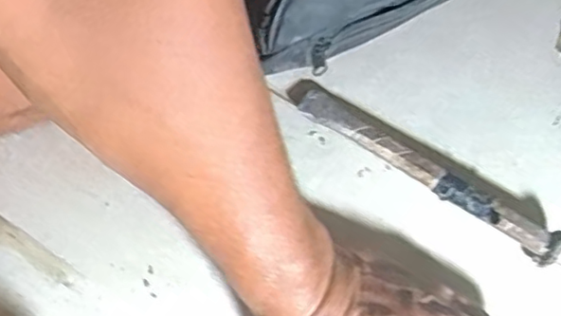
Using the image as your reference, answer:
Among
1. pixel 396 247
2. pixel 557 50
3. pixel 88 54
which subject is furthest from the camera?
pixel 557 50

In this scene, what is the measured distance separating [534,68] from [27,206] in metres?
0.365

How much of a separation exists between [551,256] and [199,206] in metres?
0.235

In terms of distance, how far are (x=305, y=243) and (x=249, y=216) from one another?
51 mm

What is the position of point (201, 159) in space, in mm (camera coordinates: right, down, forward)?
(-32, 1, 250)

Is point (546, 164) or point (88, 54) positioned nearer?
point (88, 54)

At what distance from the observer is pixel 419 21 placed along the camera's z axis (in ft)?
1.427

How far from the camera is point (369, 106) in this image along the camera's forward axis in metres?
0.435

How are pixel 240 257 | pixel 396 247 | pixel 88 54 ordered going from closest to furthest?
pixel 88 54 < pixel 240 257 < pixel 396 247

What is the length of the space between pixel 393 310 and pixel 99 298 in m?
0.254

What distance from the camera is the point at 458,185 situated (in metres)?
0.399

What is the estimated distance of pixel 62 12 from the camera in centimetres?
20.0

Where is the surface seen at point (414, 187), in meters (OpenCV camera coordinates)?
(0.088, 0.019, 0.412)

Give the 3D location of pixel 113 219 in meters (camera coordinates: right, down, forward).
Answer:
(-0.107, 0.039, 0.395)

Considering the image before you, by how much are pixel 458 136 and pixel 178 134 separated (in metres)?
0.251

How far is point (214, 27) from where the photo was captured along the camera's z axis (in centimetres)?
21.8

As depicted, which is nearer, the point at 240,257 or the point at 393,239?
the point at 240,257

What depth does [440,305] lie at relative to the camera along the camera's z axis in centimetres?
35.7

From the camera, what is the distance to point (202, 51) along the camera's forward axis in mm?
219

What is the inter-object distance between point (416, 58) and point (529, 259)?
0.499 feet

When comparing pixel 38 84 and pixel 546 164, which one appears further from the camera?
pixel 546 164

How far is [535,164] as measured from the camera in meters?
0.429

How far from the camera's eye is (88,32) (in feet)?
0.675
